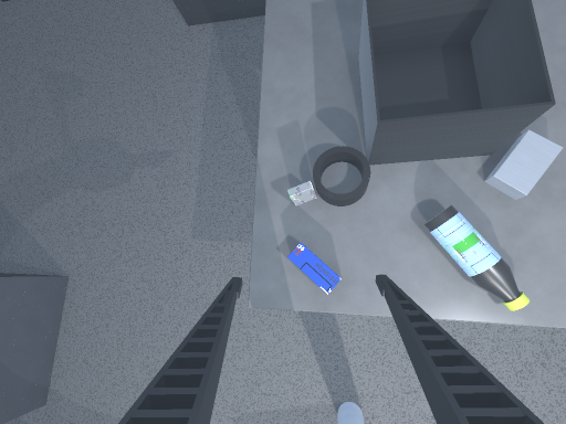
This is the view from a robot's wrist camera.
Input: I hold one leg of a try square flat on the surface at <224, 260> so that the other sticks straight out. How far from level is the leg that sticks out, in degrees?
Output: 90 degrees
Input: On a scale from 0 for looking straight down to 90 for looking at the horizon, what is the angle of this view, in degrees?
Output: 16 degrees
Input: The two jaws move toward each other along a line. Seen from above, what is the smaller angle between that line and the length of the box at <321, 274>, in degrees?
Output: 44 degrees
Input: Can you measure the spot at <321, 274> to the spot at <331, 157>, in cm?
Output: 21cm
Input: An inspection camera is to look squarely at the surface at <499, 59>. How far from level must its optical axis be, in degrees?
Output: 0 degrees
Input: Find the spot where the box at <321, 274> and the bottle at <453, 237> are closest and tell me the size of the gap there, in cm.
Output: 16cm
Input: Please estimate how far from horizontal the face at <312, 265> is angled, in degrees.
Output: 0 degrees
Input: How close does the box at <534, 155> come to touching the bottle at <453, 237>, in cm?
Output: 8cm
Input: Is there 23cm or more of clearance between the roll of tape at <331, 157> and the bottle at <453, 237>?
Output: No
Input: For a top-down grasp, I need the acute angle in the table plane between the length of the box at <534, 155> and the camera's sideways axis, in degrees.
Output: 51 degrees
